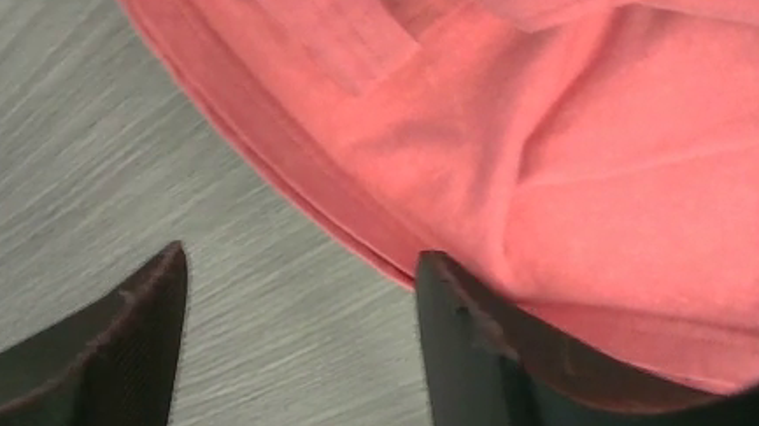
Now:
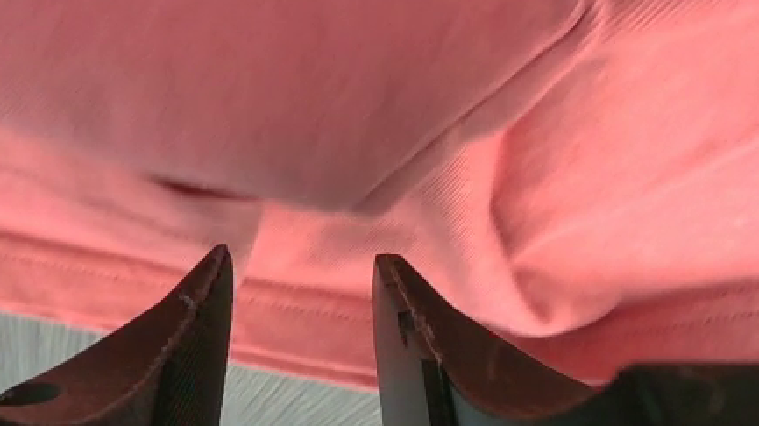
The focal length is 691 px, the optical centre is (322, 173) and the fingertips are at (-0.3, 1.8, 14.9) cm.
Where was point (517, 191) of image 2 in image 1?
[548, 136]
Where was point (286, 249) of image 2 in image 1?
[360, 129]
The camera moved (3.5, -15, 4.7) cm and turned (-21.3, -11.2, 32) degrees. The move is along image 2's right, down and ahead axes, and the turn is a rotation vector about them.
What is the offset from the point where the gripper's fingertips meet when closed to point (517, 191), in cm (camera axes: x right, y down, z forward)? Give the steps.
In image 1: (548, 136)
Lens distortion: small
Without the rotation = (548, 136) rotated by (21.3, 11.2, -32) degrees = (598, -334)
Disparity in y = -334 - 191 = -525 px
Pixels from centre = -334 - 173 = -507 px
Depth = (focal length * move down - pixels from centre * move ahead) / disparity = (691 * (-15) - (-507) * 4.7) / (-525) = (-10365 - (-2382.9)) / (-525) = -7982.1 / (-525) = 15.2 cm
Right of the camera = (x - centre x) * depth / focal length = (517 - 322) * 15.2 / 691 = 4.3 cm
Down from the camera = (y - centre y) * depth / focal length = (191 - 173) * 15.2 / 691 = 0.4 cm
Offset = (right, down, depth) - fingertips = (4.3, 0.4, 15.2) - (-0.3, 1.8, 14.9) = (4.6, -1.4, 0.3) cm
If I closed now, would that point be between the fingertips? maybe
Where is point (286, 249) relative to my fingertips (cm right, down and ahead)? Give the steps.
In image 1: (360, 129)
Lens distortion: small
Without the rotation = (360, 129) rotated by (21.3, 11.2, -32) degrees = (393, -196)
Disparity in y = -196 - 249 = -445 px
Pixels from centre = -196 - 173 = -369 px
Depth = (focal length * move down - pixels from centre * move ahead) / disparity = (691 * (-15) - (-369) * 4.7) / (-445) = (-10365 - (-1734.3)) / (-445) = -8630.7 / (-445) = 19.4 cm
Right of the camera = (x - centre x) * depth / focal length = (286 - 322) * 19.4 / 691 = -1.0 cm
Down from the camera = (y - centre y) * depth / focal length = (249 - 173) * 19.4 / 691 = 2.1 cm
Offset = (right, down, depth) - fingertips = (-1.0, 2.1, 19.4) - (-0.3, 1.8, 14.9) = (-0.7, 0.3, 4.5) cm
If I closed now, would that point be between the fingertips? no
